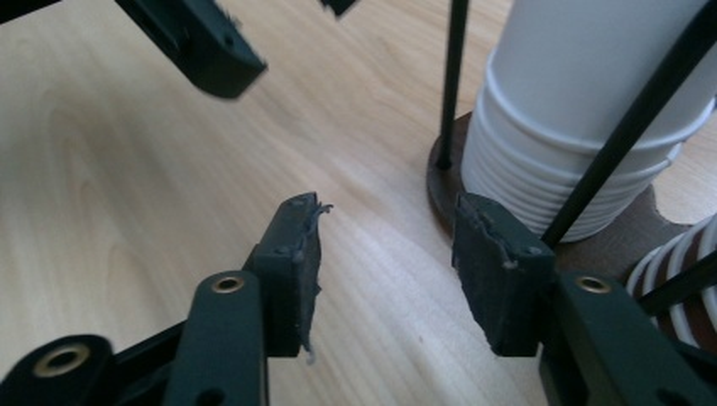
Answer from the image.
Camera-to-white cups at pixel <582, 126> range?
(A) 11.5cm
(B) 22.4cm
=> (A)
Tell me the distance from the viewpoint to pixel <71, 26>.
(A) 33.3cm
(B) 123.3cm
(C) 17.3cm
(D) 64.1cm
=> (A)
I'm trying to tell which is farther from the camera, pixel <633, 188> or pixel <109, 317>.
(A) pixel <633, 188>
(B) pixel <109, 317>
=> (B)
checking depth order, pixel <557, 244> or pixel <137, 330> nearer the camera?
(A) pixel <557, 244>
(B) pixel <137, 330>
=> (A)
Tell me how far into the scene pixel <433, 185> sits, measured from the camera.
(A) 30.6cm
(B) 19.0cm
(C) 49.4cm
(D) 79.7cm
=> (B)
